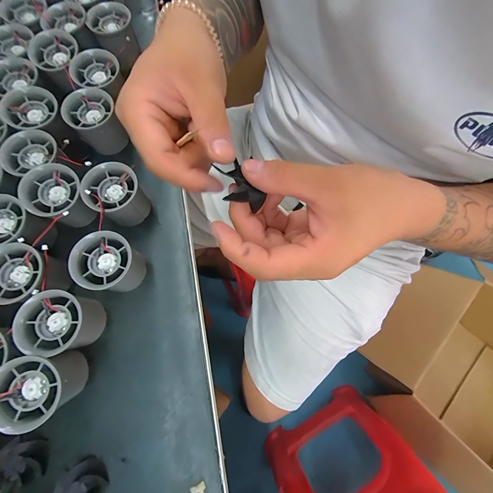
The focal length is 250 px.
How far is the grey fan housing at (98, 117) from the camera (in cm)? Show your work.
Opposite edges: (69, 93), (123, 150)
Actual size ≈ 9.5 cm
Apparent size = √((123 − 69)² + (150 − 93)²) = 79 px
Depth = focal length × actual size ÷ apparent size = 250 × 9.5 ÷ 79 = 30.1 cm
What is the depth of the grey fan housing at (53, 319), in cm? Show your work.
Opposite edges: (12, 323), (106, 323)
Actual size ≈ 9.1 cm
Apparent size = 106 − 12 = 94 px
Depth = focal length × actual size ÷ apparent size = 250 × 9.1 ÷ 94 = 24.2 cm
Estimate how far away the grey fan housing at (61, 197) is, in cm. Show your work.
Opposite edges: (19, 181), (96, 217)
Actual size ≈ 9.2 cm
Apparent size = √((96 − 19)² + (217 − 181)²) = 85 px
Depth = focal length × actual size ÷ apparent size = 250 × 9.2 ÷ 85 = 27.1 cm
